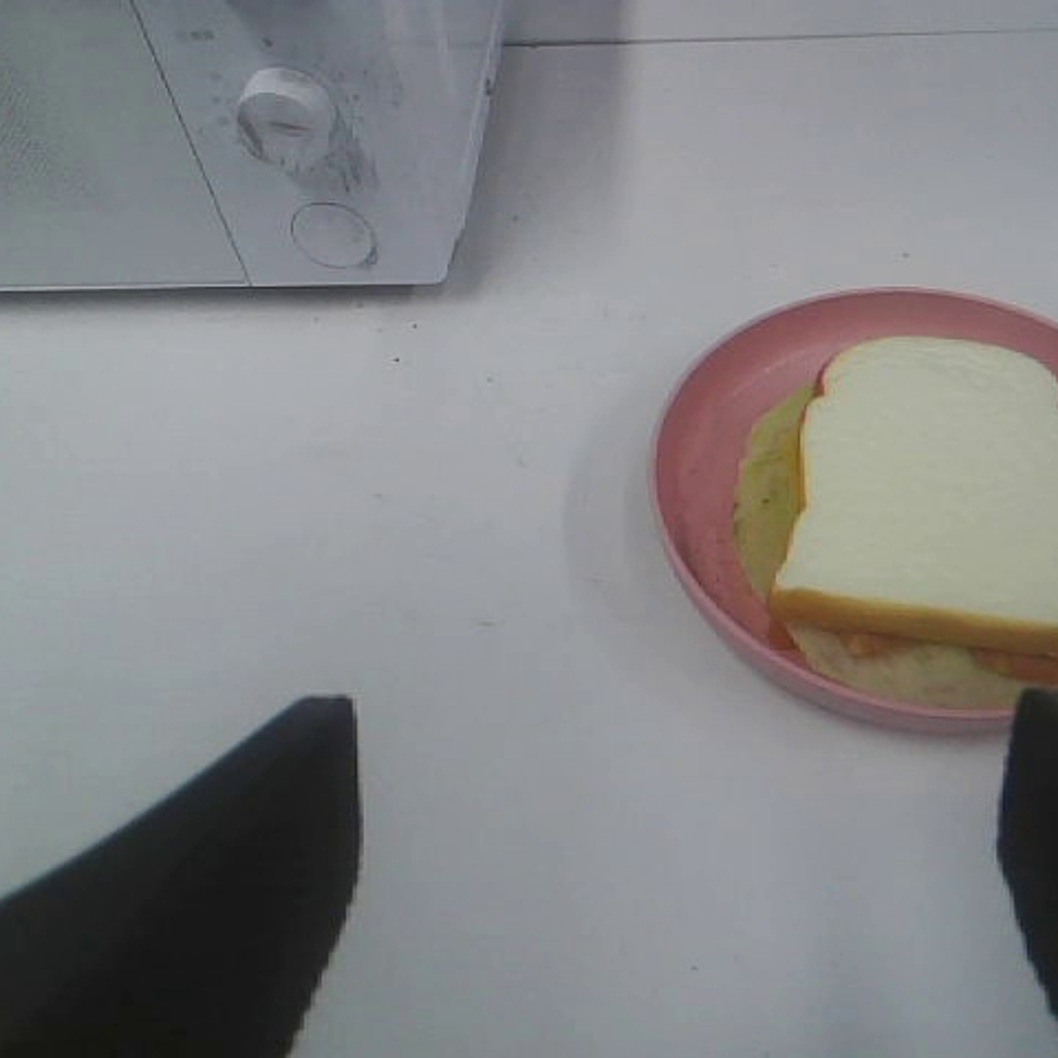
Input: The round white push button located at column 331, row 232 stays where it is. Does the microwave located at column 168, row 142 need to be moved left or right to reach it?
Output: right
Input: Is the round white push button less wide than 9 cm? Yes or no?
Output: yes
